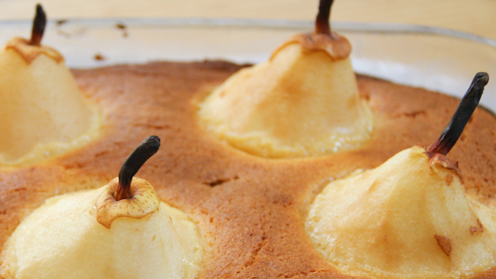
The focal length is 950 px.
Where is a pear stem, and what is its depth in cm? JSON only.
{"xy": [460, 116], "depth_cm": 28.6}
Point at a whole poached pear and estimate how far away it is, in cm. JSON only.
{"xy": [411, 215], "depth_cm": 29.5}
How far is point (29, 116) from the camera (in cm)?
34.9
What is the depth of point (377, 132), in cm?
36.3
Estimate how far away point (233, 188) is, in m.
0.331
